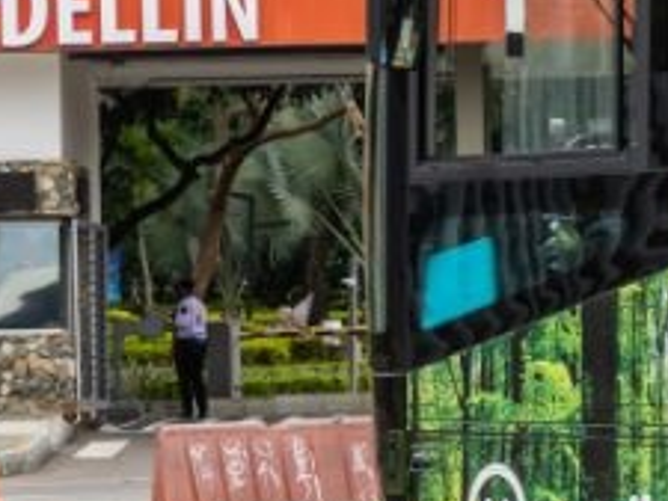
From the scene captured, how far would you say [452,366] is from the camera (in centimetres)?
1319

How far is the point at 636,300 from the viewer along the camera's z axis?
1260cm

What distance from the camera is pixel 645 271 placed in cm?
1256

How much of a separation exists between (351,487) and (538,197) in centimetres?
1765

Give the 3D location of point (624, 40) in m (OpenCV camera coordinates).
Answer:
(0.89, -0.64, 12.56)

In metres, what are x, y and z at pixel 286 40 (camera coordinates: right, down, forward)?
(-0.48, -2.14, 41.74)

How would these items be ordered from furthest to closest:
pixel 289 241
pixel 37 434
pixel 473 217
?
pixel 289 241 → pixel 37 434 → pixel 473 217

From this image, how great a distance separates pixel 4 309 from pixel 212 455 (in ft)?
41.1

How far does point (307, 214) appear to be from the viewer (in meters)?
65.6

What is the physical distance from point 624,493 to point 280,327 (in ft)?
166

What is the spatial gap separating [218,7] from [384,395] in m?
28.5

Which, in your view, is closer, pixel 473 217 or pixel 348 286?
pixel 473 217

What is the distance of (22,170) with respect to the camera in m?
42.0

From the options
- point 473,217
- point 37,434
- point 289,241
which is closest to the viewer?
point 473,217

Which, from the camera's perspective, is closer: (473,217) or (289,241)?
(473,217)

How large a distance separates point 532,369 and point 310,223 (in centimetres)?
5353

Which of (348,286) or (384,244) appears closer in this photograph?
(384,244)

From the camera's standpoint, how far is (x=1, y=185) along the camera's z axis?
42.0m

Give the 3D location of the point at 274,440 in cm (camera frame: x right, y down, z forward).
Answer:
(-44, 140, 3019)

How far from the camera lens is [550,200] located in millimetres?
12817

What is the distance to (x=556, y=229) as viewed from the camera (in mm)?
12818

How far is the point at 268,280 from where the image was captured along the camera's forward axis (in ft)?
246

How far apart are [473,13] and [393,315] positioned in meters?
1.02
